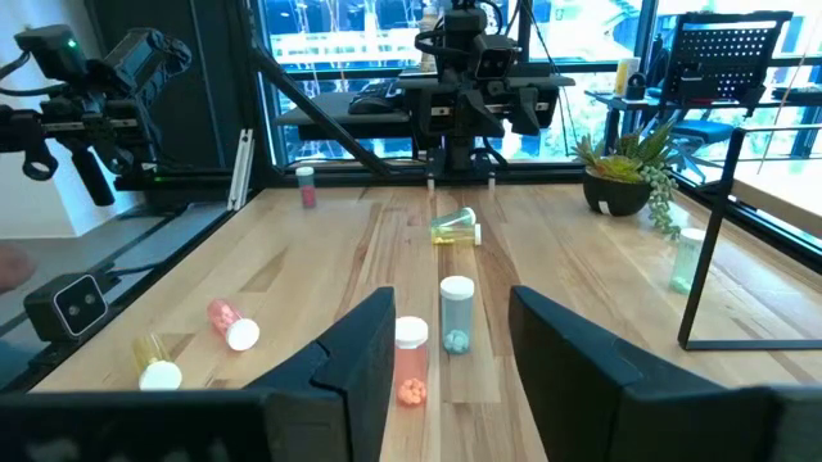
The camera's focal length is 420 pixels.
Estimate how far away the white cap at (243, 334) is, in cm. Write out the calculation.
Actual span ~ 2.6 cm
Edge pixels: (226, 334), (258, 334)
Apparent span = 258 - 226 = 32 px
Distance from the camera = focal length * actual span / apparent span = 420 * 2.6 / 32 = 34.1 cm
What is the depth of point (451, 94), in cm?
52.2
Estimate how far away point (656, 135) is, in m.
0.592
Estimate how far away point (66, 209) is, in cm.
262.4
